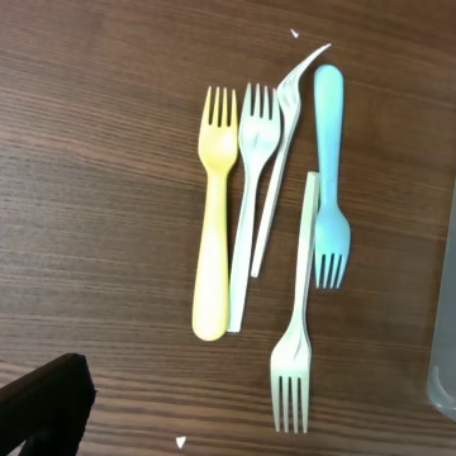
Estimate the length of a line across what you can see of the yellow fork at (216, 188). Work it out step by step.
True size ~ 16.0 cm
Edges: (211, 340), (220, 96)
Size in pixels = sqrt((220 - 211)**2 + (340 - 96)**2) = 244 px
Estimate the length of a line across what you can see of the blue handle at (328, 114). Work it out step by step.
True size ~ 9.9 cm
Edges: (328, 65), (328, 202)
Size in pixels = 202 - 65 = 137 px
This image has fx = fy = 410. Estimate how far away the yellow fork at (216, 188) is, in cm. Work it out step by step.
Depth = focal length * true size / size in pixels = 410 * 16.0 / 244 = 26.9 cm
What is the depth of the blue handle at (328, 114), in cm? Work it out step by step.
Depth = focal length * true size / size in pixels = 410 * 9.9 / 137 = 29.6 cm
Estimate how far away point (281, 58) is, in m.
0.29
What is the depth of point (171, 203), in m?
0.26
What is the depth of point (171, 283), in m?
0.25
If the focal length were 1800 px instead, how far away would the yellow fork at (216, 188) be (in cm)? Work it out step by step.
Depth = focal length * true size / size in pixels = 1800 * 16.0 / 244 = 118.0 cm
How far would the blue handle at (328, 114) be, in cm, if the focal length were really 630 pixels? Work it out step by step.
Depth = focal length * true size / size in pixels = 630 * 9.9 / 137 = 45.5 cm
